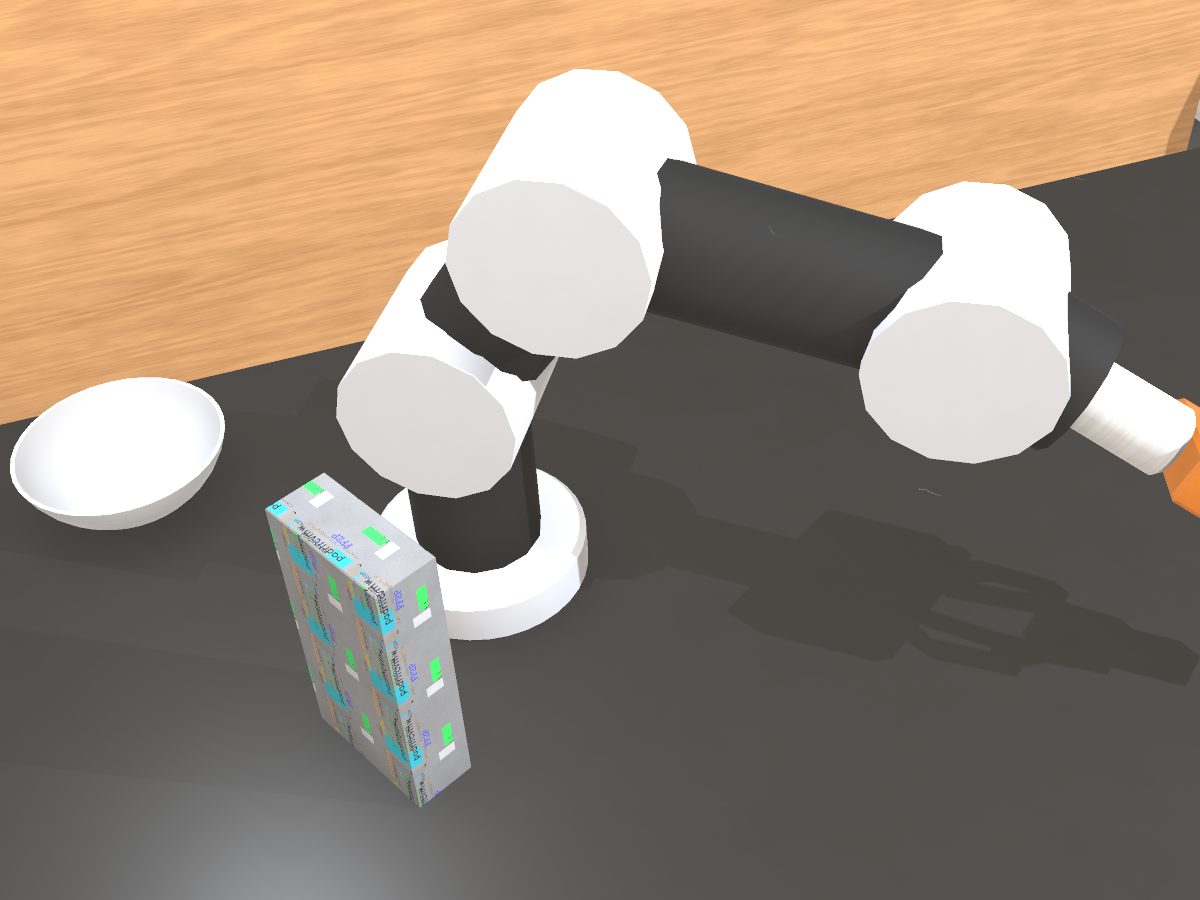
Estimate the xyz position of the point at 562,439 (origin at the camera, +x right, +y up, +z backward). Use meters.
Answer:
(-0.028, 0.008, -1.065)

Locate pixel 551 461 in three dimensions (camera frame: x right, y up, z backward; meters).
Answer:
(-0.035, -0.008, -1.047)

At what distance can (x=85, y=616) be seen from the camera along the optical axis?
0.952m

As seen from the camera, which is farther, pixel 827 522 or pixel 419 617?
pixel 827 522

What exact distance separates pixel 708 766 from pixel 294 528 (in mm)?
280

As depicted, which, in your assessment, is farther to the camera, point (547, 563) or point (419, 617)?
point (547, 563)

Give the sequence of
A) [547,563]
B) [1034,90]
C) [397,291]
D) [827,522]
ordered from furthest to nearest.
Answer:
[1034,90]
[827,522]
[547,563]
[397,291]

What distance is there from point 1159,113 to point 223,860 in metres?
1.151

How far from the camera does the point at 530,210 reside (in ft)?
2.301

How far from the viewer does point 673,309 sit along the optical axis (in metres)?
0.759

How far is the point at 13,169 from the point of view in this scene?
1100 millimetres

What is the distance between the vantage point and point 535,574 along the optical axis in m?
0.914

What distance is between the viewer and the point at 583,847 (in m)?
0.803

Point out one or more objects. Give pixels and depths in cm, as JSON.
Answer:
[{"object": "bowl", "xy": [119, 452], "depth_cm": 106.6}]

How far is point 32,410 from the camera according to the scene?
1237mm

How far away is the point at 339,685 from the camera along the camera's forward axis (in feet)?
2.695

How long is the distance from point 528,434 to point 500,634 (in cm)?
13.3

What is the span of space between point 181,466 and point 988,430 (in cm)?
58.8
